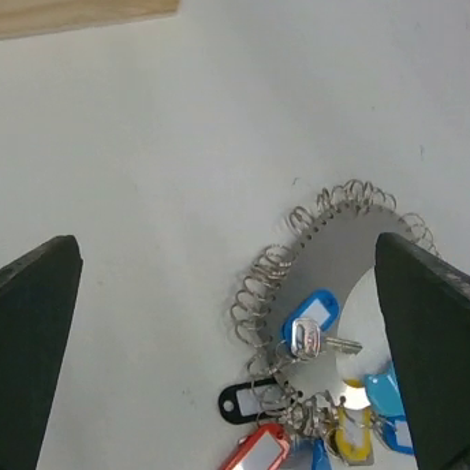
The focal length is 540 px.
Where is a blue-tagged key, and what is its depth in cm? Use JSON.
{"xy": [381, 388], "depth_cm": 33.0}
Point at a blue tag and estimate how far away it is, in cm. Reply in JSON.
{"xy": [396, 433], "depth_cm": 32.1}
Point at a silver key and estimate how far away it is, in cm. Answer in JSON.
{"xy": [309, 340], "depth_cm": 33.5}
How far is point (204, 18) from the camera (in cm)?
47.9
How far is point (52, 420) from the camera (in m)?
0.27
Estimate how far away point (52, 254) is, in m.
0.13
